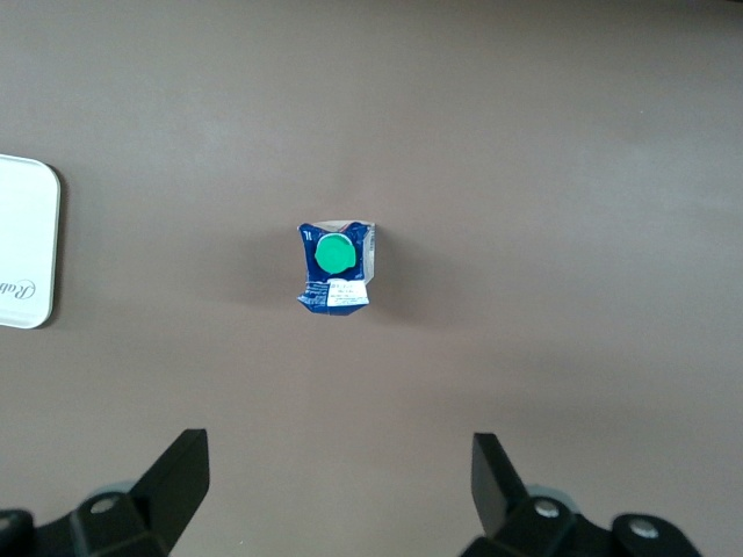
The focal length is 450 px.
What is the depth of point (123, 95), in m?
0.559
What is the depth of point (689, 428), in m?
0.593
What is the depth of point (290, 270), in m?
0.582
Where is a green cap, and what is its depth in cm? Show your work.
Pixel: (333, 254)
Edge pixels: (325, 234), (343, 270)
Apparent span = sqrt((343 - 325)^2 + (270 - 234)^2) = 40 px
True span ≈ 3.3 cm
Depth = focal length * true span / apparent span = 450 * 3.3 / 40 = 37.1 cm
